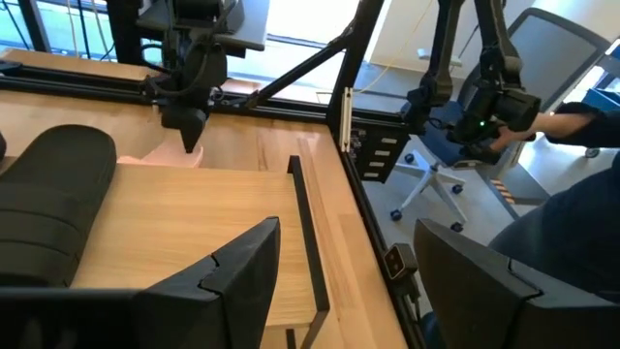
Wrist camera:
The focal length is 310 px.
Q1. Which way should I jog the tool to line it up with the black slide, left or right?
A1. left

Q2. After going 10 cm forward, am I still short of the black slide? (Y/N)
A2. Y

